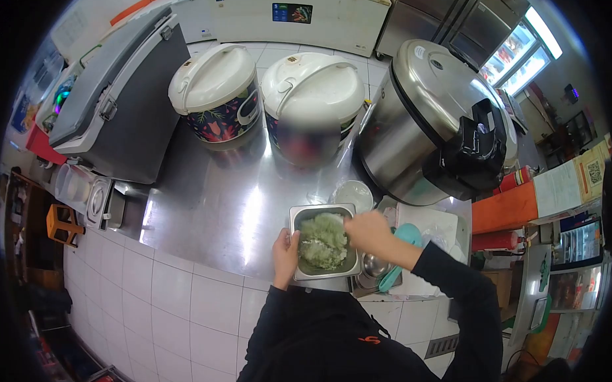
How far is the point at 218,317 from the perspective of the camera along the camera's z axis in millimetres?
1093

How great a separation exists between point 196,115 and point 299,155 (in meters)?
0.313

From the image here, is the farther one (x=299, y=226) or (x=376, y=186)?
(x=376, y=186)

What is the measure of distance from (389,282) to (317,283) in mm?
194

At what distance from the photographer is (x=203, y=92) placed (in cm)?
44.3

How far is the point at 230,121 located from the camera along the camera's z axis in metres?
0.495

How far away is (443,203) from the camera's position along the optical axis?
0.574 m

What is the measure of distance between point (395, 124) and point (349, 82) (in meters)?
0.149

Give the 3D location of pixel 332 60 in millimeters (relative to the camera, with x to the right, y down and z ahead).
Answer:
(61, -307, 402)

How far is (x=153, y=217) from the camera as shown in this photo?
50.4 centimetres

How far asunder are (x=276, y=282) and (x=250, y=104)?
17.94 inches

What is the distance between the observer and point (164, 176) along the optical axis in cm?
54.5

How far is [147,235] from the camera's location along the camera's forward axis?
48.9 cm

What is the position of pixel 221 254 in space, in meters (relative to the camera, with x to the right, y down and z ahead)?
(-0.232, 0.170, 0.500)

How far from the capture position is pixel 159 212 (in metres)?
0.512

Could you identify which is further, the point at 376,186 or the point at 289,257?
the point at 376,186

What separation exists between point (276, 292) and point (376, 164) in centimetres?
41.8

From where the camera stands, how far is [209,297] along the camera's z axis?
1114mm

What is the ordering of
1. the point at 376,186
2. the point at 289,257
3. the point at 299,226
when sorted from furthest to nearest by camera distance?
the point at 376,186
the point at 299,226
the point at 289,257

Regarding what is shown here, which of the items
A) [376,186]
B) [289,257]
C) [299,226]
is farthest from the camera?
[376,186]

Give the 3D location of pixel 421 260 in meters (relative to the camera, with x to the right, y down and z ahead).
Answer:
(0.198, 0.116, 0.291)

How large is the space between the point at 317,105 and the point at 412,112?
0.693 ft
